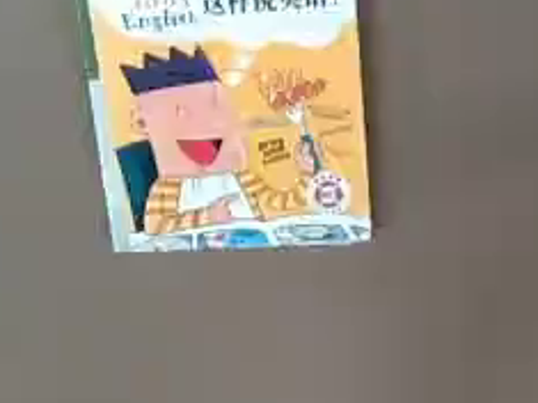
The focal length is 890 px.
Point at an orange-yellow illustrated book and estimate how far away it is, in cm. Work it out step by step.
Pixel: (216, 1)
Opposite edges: (88, 85), (360, 64)
Apparent span = √((360 − 88)² + (85 − 64)²) = 273 px
True span ≈ 18.1 cm
Depth = focal length × true span ÷ apparent span = 890 × 18.1 ÷ 273 = 59.0 cm
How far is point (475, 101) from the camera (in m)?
0.61
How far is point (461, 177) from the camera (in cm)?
63.1
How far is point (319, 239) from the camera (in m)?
0.62
